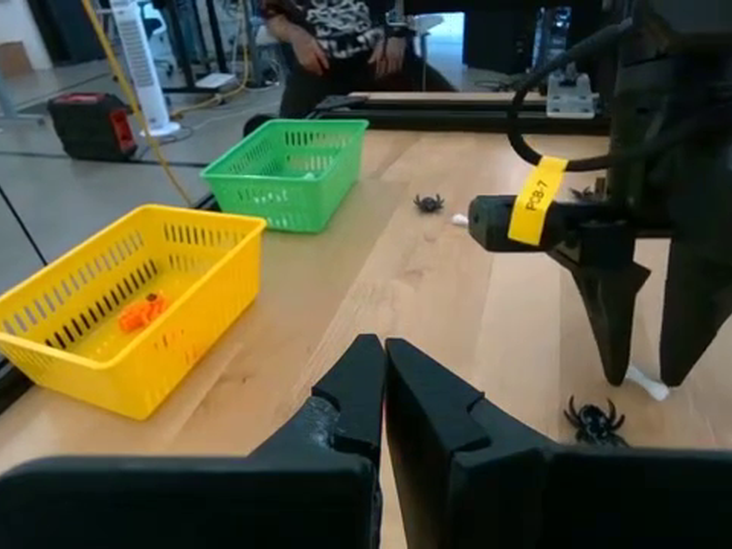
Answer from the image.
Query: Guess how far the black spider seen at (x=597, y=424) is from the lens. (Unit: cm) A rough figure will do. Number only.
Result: 23
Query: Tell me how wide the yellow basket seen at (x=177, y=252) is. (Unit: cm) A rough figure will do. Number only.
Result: 16
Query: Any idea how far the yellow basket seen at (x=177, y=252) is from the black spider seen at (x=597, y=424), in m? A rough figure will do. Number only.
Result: 0.30
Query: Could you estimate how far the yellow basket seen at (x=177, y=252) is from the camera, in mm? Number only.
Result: 375
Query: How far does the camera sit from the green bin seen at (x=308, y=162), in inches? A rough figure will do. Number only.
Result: 21
